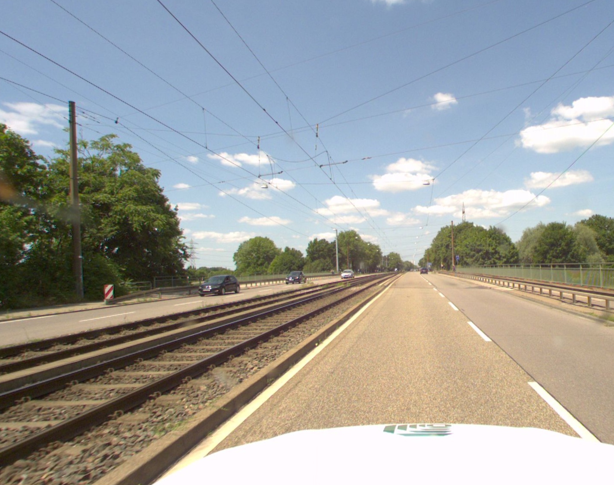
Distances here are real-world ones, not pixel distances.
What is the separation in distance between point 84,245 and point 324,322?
28953mm

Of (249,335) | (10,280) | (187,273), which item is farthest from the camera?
(187,273)

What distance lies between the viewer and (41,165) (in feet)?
102

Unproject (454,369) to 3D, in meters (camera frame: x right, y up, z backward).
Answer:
(2.16, -1.82, -5.66)

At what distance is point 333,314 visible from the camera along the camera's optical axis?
1227 cm

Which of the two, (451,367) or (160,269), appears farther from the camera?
(160,269)

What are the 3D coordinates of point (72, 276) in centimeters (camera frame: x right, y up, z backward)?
(-1336, -218, -2953)

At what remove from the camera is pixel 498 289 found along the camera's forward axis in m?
22.8

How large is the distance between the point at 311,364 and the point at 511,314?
26.1ft

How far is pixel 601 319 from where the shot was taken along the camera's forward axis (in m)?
9.63

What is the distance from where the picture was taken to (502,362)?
5.87 metres

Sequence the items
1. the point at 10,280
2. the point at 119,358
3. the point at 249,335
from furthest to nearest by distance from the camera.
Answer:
1. the point at 10,280
2. the point at 249,335
3. the point at 119,358

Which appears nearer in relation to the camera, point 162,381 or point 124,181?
point 162,381

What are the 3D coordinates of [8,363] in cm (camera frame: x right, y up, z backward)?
(-501, -215, -887)

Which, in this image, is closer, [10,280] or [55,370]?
[55,370]

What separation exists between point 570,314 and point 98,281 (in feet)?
93.1

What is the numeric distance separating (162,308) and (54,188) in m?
18.3

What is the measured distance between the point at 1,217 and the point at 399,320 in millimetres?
22372

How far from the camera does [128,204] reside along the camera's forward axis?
110ft

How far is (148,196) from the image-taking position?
37369 mm

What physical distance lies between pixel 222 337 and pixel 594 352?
772 centimetres

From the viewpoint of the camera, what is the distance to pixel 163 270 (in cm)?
4451

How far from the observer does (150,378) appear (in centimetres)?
645
